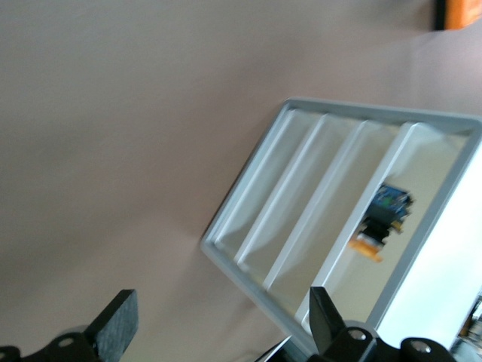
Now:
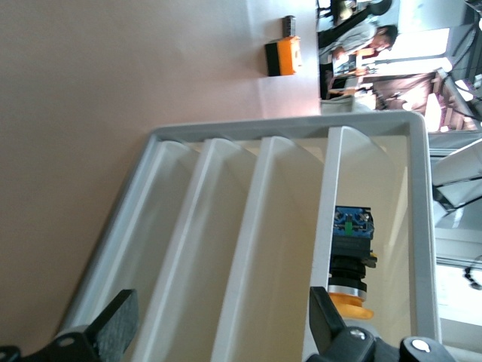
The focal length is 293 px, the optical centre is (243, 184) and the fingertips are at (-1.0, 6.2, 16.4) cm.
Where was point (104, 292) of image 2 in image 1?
[232, 213]
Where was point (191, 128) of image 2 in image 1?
[312, 103]
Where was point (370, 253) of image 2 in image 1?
[391, 222]
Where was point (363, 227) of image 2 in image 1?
[395, 204]
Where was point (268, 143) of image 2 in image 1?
[357, 127]
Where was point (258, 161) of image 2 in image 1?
[346, 139]
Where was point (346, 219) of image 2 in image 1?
[386, 196]
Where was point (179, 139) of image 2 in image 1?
[304, 108]
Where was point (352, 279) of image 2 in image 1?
[376, 234]
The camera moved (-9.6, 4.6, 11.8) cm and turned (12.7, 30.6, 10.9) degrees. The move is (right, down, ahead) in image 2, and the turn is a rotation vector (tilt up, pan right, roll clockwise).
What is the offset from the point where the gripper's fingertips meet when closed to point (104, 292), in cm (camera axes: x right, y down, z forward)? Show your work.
In image 1: (232, 213)
Lens distortion: too large to triangulate
Depth: about 27.1 cm
Right of the camera: about -13.0 cm
Down from the camera: about 10.2 cm
From the fingertips = (right, down, depth) - fingertips = (-13.0, 10.2, 27.1) - (-1.0, 6.2, 16.4) = (-12.0, 4.0, 10.7) cm
Would the fingertips close on that exact spot? no
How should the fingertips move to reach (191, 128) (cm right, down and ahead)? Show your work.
In image 1: (312, 103)
Lens distortion: small
With the camera's turn undone = (312, 103) rotated by (-12.7, -30.6, -10.9) degrees = (142, 173)
Parallax in x = 142 - 191 = -49 px
Pixels from centre = 142 - 243 = -101 px
Depth = (focal length * move right - pixels from centre * move ahead) / parallax = (293 * (-9.6) - (-101) * 11.8) / (-49) = (-2812.8 - (-1191.8)) / (-49) = -1621 / (-49) = 33.1 cm
Right of the camera = (x - centre x) * depth / focal length = (191 - 243) * 33.1 / 293 = -5.9 cm
Down from the camera = (y - centre y) * depth / focal length = (128 - 184) * 33.1 / 293 = -6.3 cm
From the fingertips = (right, down, depth) - fingertips = (-5.9, -6.3, 33.1) - (-1.0, 6.2, 16.4) = (-4.9, -12.5, 16.7) cm
Would the fingertips close on that exact spot? no
